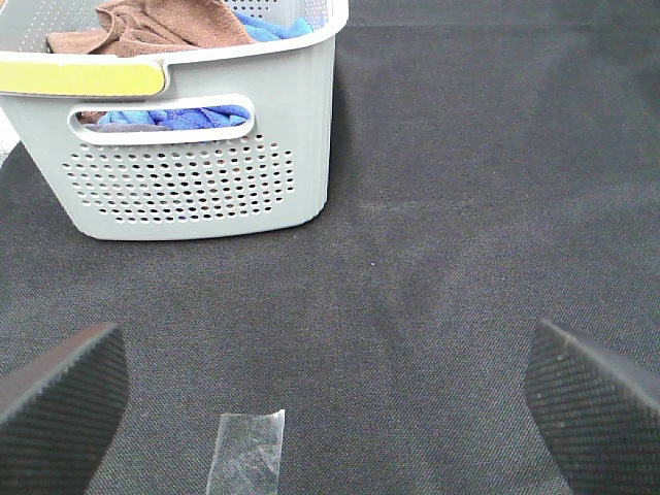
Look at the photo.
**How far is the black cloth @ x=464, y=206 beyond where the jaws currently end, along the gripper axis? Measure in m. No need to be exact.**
Still 0.35 metres.

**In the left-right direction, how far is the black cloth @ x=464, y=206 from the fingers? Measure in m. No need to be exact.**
Roughly 0.13 metres right.

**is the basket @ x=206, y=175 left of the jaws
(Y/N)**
Y

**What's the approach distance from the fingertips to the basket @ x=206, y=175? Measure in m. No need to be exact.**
The basket @ x=206, y=175: 0.28 metres.

